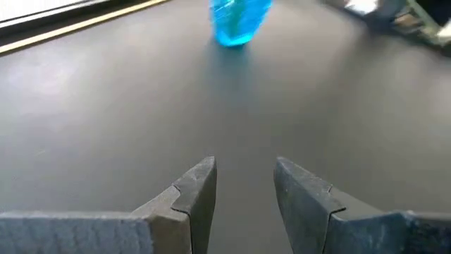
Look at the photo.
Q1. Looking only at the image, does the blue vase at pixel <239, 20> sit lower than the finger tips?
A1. no

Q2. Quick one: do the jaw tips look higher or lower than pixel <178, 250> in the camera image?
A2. higher

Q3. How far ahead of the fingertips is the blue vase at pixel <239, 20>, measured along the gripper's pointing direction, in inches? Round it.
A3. 10 inches

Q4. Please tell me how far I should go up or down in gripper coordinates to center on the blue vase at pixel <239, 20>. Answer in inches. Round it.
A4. up 4 inches

